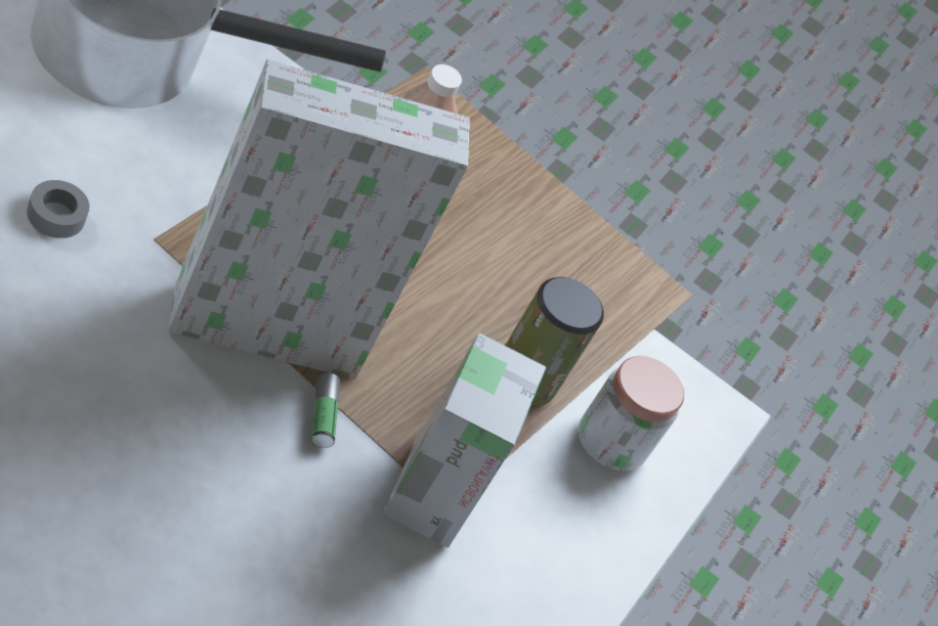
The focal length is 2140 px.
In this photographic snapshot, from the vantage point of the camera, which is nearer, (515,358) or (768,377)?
(515,358)

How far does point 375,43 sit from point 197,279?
176.4cm

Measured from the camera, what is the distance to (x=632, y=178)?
360.2 centimetres

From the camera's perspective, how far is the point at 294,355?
1.95m

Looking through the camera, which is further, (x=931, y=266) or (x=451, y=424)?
(x=931, y=266)

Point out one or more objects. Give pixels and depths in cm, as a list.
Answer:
- can (557,331): 194.1 cm

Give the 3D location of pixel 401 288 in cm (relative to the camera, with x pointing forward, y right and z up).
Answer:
(187.4, -5.9, 2.2)

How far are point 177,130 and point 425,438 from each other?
1.523 feet

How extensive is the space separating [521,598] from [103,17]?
733 millimetres

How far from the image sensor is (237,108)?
214.0cm

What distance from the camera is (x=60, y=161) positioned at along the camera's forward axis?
201.1 cm

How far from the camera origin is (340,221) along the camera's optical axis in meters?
1.81

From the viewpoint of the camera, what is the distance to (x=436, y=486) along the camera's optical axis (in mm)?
1838

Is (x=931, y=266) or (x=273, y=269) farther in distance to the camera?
(x=931, y=266)

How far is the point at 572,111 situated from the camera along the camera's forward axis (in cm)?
365.5

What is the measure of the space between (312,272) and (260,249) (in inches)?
2.01

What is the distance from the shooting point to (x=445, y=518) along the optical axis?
1.86 meters

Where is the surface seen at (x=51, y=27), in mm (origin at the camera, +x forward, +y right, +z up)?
(2044, -399, 272)
